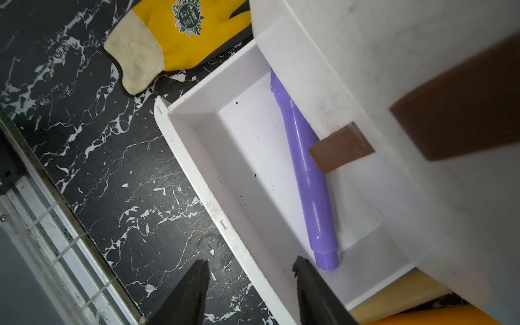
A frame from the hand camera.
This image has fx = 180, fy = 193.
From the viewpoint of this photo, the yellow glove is 23.4 cm away.
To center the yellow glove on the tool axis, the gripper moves 11.6 cm to the left and 12.1 cm up.
